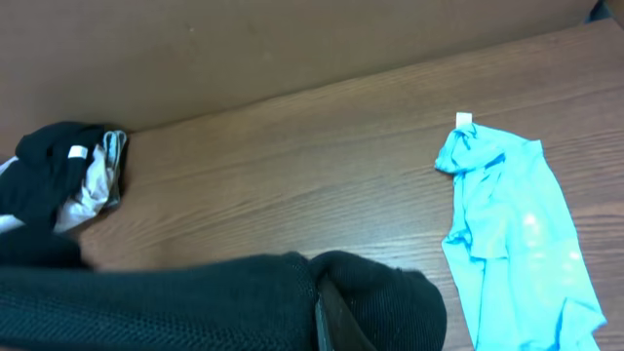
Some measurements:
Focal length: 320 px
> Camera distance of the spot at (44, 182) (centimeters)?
About 65.1cm.
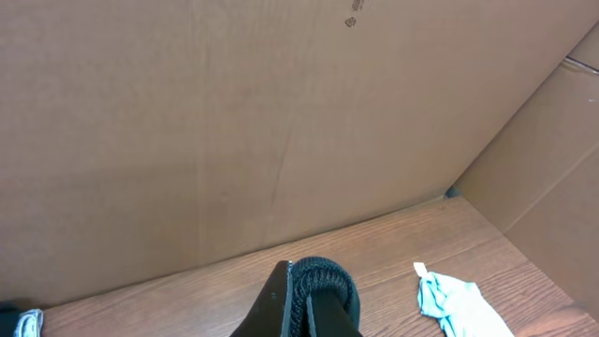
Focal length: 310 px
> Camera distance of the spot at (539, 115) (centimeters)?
About 74.6cm.
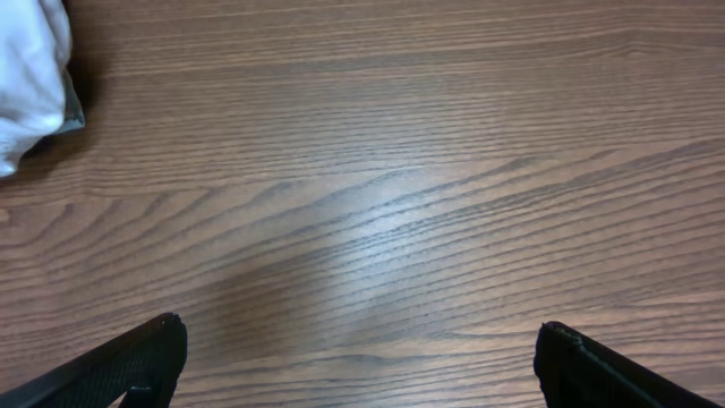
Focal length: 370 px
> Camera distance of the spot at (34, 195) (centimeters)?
About 24.6cm.
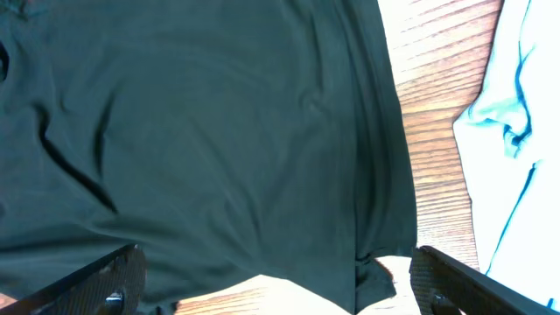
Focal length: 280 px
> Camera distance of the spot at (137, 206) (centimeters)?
About 35.8cm.
